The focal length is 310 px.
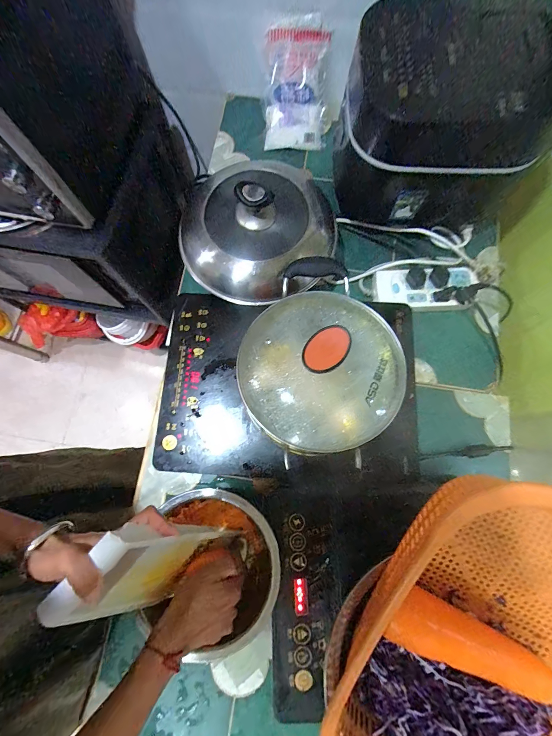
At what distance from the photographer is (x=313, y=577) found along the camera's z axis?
0.429 metres

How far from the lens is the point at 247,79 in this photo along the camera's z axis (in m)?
0.805

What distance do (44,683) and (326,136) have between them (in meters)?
0.930

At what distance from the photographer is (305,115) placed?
0.620 metres

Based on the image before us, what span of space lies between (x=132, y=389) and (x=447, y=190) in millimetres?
1383

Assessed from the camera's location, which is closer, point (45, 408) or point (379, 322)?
point (379, 322)

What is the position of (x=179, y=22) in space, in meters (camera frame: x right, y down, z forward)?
(-0.158, -0.565, 0.515)

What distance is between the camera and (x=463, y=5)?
38.5 centimetres

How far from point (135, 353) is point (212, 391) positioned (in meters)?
1.055

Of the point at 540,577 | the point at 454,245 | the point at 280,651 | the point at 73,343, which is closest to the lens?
the point at 540,577

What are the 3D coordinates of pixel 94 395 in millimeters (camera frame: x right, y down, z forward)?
(-834, 129, 1440)

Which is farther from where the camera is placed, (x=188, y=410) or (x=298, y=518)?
(x=188, y=410)

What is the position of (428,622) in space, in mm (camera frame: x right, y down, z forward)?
(142, 237, 293)

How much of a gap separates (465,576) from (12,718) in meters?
0.466

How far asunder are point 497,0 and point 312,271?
1.246 ft

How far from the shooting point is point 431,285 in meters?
0.555

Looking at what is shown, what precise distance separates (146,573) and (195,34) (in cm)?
86.3

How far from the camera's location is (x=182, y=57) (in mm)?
641

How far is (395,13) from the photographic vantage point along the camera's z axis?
15.76 inches

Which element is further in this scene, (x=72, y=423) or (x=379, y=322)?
(x=72, y=423)

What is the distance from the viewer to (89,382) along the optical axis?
142.5cm

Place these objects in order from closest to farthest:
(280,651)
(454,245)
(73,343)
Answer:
(280,651) → (454,245) → (73,343)

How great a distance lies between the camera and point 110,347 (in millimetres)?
1407
